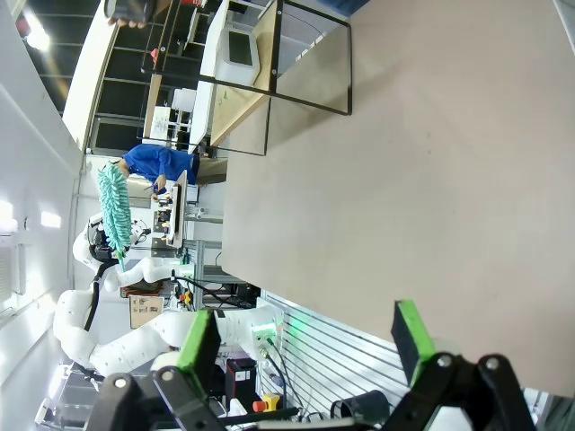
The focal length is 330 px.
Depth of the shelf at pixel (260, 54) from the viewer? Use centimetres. 52.4 cm.
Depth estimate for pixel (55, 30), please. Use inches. 135.9 in.
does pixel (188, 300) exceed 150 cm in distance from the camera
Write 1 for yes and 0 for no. 1
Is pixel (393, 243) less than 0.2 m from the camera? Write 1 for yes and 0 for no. 0
